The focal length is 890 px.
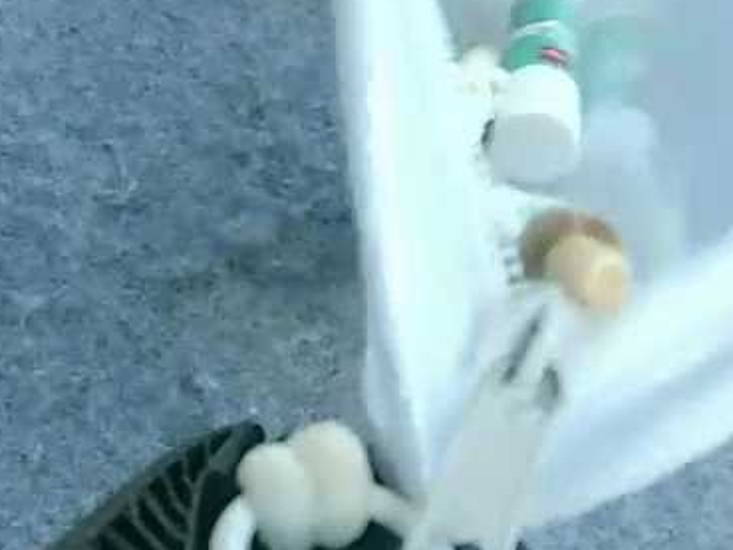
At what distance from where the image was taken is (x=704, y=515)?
297 millimetres

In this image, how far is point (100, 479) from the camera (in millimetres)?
245

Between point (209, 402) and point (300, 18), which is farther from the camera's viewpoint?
point (300, 18)

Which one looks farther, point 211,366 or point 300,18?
point 300,18

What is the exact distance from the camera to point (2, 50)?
12.31 inches

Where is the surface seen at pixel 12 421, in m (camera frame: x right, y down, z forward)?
(-0.097, 0.040, 0.246)

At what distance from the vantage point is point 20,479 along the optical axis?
23.9 cm

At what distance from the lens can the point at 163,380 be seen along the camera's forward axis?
10.40 inches

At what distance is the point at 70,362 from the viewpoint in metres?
0.26

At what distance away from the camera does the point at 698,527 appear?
0.29 metres

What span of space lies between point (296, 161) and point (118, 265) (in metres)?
0.08

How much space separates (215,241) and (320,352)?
0.05 m

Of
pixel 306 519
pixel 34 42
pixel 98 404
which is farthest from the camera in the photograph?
pixel 34 42

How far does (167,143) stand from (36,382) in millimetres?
99

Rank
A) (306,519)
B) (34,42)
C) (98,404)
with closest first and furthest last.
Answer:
(306,519), (98,404), (34,42)

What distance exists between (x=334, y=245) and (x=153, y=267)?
0.06 metres

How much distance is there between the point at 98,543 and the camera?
98mm

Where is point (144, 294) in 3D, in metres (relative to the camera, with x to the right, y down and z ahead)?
(-0.069, 0.006, 0.277)

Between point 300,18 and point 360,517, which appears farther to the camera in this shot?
point 300,18

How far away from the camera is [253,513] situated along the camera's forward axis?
0.11 m

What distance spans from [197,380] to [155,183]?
0.07 m

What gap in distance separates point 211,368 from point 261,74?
0.421ft

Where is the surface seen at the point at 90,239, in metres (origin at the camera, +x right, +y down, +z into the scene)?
(-0.087, -0.011, 0.282)
